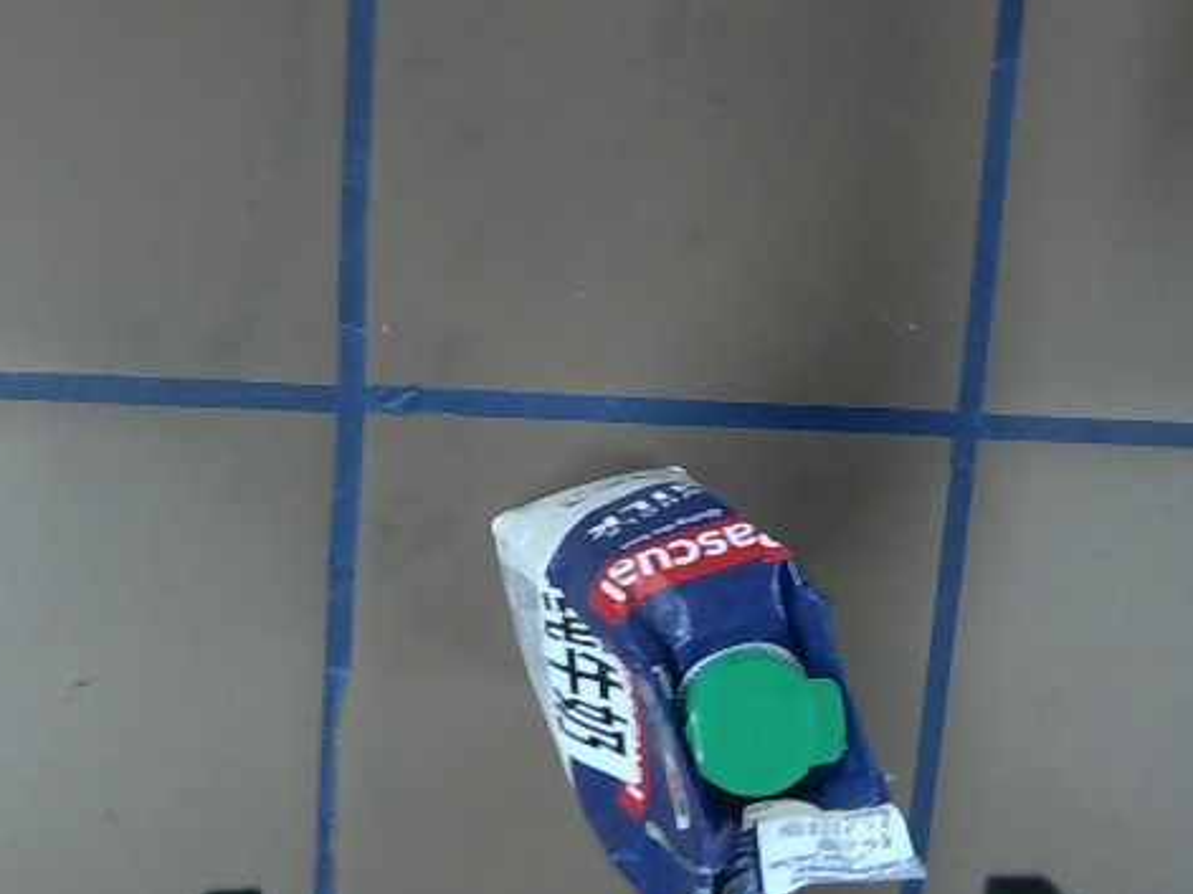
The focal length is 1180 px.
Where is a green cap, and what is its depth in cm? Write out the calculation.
Location: (763, 723)
Endpoints: (692, 746), (837, 684)
Apparent size = √((837 - 692)² + (746 - 684)²) = 158 px
Real size ≈ 3.5 cm
Distance from the camera = focal length × real size / apparent size = 1180 × 3.5 / 158 = 26.1 cm
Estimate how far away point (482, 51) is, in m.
0.41
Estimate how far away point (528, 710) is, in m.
0.45
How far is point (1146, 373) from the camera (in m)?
0.45
